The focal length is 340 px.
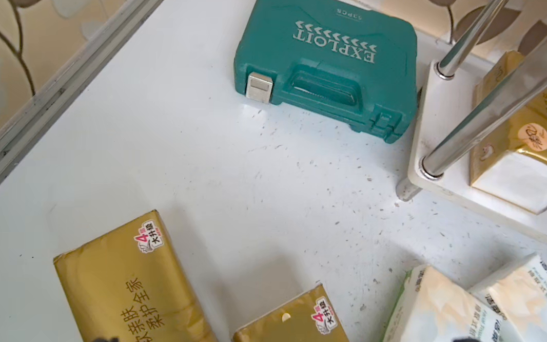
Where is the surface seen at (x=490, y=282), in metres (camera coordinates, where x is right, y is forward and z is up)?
(0.234, 0.363, -0.112)

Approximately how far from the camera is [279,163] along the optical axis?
1.416ft

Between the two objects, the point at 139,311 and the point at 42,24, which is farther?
the point at 42,24

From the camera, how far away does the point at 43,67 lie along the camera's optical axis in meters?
0.456

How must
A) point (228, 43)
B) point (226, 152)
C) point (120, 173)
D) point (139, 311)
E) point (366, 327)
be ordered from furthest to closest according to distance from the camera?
point (228, 43), point (226, 152), point (120, 173), point (366, 327), point (139, 311)

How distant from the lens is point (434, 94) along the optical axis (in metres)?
0.443

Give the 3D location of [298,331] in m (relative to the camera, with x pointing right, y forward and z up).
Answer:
(0.021, 0.283, -0.123)

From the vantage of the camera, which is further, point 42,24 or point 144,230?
point 42,24

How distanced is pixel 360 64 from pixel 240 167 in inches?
8.10

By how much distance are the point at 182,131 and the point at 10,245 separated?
0.200 m

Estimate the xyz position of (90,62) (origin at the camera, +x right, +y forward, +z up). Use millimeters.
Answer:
(-254, 483, 141)

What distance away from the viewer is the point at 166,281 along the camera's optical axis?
27.9 cm

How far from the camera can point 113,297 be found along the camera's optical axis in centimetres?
26.7

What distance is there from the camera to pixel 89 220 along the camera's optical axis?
36.4cm

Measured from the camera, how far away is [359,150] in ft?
1.518

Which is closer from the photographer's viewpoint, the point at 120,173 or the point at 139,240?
the point at 139,240

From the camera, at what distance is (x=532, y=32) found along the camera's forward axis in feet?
1.859

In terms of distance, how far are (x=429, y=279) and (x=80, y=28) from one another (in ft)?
1.758

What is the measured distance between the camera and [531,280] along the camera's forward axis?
358 millimetres

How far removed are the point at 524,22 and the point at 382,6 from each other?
0.238 meters

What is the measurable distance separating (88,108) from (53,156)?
67mm

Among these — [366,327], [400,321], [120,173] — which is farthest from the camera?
[120,173]

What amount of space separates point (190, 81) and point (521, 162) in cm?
39.7
